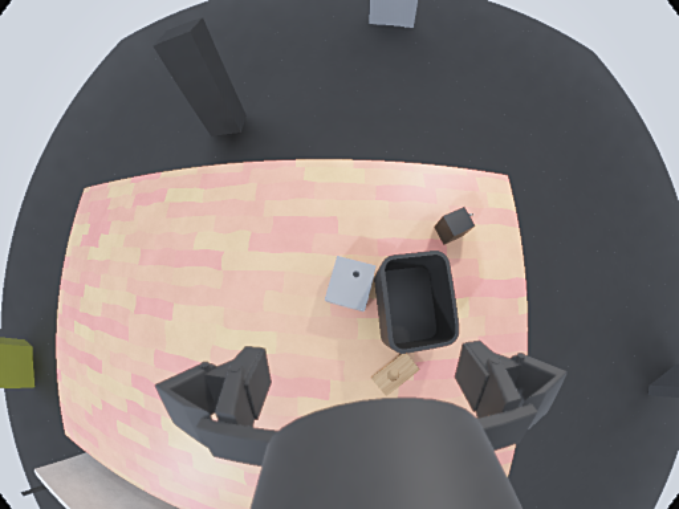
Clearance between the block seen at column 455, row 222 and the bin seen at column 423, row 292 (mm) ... 50
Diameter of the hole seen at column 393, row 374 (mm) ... 20
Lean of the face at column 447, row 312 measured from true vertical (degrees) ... 1
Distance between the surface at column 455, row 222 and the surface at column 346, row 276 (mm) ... 195
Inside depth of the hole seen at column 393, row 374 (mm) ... 6
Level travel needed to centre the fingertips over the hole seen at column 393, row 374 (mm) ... 88
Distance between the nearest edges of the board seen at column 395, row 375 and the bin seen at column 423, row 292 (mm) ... 7
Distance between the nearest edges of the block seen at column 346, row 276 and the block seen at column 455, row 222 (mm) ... 133
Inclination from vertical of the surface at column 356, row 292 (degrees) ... 90
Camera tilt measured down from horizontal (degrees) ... 75
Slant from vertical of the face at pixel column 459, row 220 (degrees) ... 90
